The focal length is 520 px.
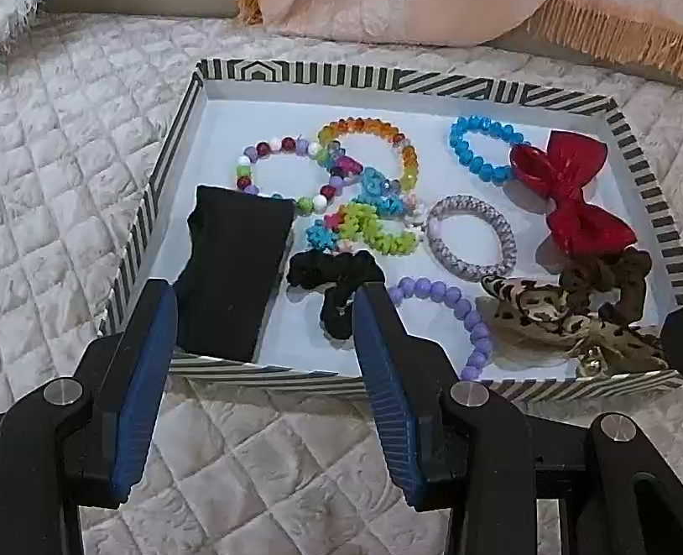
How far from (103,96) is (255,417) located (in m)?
0.289

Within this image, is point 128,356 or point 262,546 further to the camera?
point 262,546

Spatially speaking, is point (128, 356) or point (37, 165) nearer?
point (128, 356)

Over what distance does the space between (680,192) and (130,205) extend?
416mm

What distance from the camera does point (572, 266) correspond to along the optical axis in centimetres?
28.4

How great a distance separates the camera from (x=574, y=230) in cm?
29.5

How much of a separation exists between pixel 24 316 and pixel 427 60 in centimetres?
37.4

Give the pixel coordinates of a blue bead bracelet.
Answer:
(477,144)

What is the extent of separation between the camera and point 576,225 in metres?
0.297

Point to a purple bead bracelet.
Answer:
(461,313)

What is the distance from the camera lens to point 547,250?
0.313m

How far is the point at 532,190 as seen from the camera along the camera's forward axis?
321mm

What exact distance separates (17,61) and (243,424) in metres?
0.400

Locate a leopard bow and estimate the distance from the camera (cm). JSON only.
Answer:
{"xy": [562, 322], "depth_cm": 26.3}

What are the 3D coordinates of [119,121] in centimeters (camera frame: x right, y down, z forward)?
(-16.8, -11.6, 35.4)

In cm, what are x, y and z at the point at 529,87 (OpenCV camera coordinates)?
(14.4, -13.3, 35.0)

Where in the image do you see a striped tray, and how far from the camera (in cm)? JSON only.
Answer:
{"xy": [133, 245], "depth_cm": 25.6}

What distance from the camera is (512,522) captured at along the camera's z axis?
0.201 feet

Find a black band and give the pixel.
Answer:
(234,270)

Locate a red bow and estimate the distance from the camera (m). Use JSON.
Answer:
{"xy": [571, 195], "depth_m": 0.308}

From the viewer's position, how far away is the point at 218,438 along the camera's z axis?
23.9cm

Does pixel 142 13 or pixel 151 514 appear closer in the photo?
pixel 151 514

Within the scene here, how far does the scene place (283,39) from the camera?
0.428 m
